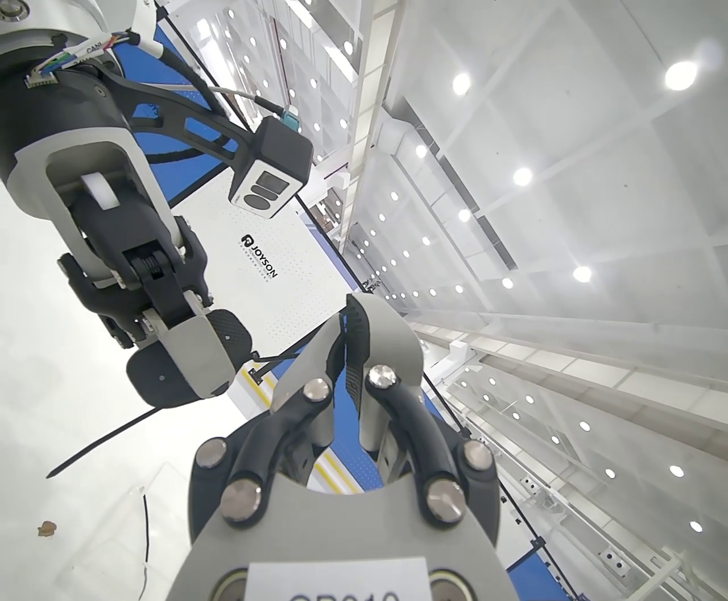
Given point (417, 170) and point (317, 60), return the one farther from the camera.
Point (417, 170).
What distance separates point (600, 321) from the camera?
About 13.1 ft.
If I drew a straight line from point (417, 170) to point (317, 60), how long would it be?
About 8.1 ft.
